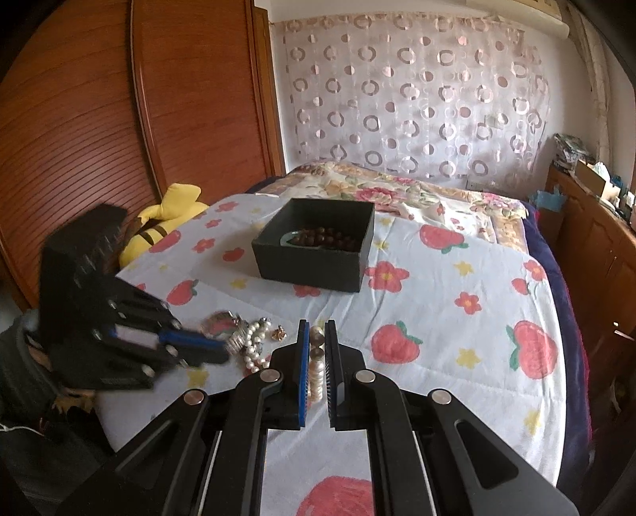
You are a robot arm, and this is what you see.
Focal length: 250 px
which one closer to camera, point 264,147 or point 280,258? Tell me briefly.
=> Checking point 264,147 against point 280,258, the one with less depth is point 280,258.
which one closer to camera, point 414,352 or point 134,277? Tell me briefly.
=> Checking point 414,352 against point 134,277, the one with less depth is point 414,352.
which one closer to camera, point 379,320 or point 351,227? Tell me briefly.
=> Checking point 379,320 against point 351,227, the one with less depth is point 379,320.
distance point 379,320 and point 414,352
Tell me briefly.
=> The estimated distance from point 414,352 to point 379,320 is 52 millimetres.
